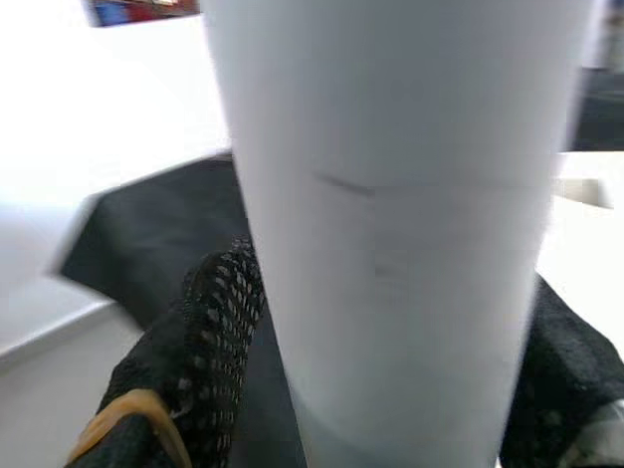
The distance from the camera to pixel <203, 327> is 2.5 inches.
Between pixel <327, 438> and pixel <552, 86>, the distance is 2.2 inches.
In this image, the depth of pixel <499, 446> is roughly 2.5 inches.
The depth of pixel <532, 97> is 1.7 inches.
The photo places pixel <552, 86> at a depth of 1.7 inches.
